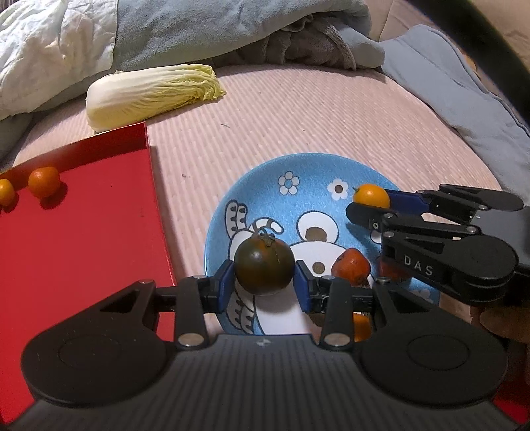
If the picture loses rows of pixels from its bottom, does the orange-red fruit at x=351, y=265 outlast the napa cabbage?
no

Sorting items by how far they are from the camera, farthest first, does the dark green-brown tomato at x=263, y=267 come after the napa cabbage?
yes

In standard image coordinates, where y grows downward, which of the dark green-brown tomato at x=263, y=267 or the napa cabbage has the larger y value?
the dark green-brown tomato

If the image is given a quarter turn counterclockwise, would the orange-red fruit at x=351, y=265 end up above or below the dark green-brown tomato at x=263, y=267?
above

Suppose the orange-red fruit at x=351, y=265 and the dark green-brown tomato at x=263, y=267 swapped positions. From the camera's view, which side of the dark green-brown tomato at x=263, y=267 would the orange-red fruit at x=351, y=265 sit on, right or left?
left

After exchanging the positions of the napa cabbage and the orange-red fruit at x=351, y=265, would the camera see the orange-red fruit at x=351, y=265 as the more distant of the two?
yes

